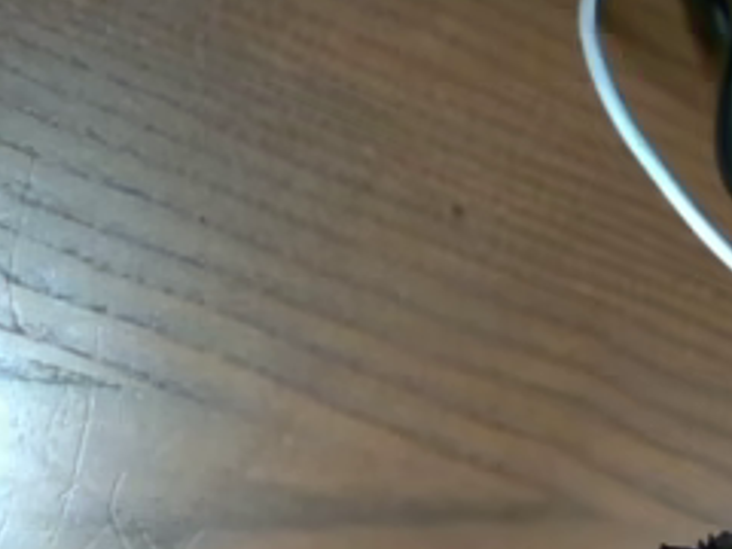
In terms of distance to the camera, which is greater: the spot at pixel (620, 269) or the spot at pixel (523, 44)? the spot at pixel (620, 269)
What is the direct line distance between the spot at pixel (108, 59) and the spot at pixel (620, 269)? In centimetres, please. approx. 11.3 cm
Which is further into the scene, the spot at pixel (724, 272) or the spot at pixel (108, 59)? the spot at pixel (724, 272)
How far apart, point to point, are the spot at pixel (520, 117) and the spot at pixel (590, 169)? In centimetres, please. approx. 1.9 cm
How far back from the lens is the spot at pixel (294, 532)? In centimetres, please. approx. 22.3 cm
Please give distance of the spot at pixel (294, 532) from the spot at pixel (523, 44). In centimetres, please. approx. 11.5 cm
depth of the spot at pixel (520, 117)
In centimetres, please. approx. 19.2 cm
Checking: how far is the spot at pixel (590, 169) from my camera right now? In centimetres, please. approx. 20.2 cm
